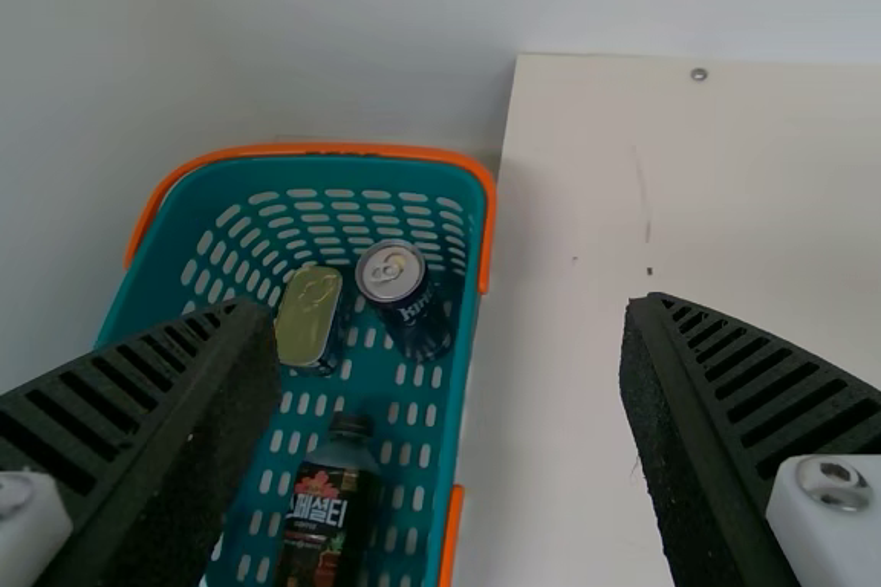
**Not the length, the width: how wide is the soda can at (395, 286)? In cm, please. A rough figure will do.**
roughly 5 centimeters

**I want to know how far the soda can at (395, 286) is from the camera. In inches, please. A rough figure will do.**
roughly 18 inches

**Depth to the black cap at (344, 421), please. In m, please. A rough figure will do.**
roughly 0.52 meters

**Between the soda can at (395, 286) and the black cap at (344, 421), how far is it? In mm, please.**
roughly 142 millimeters

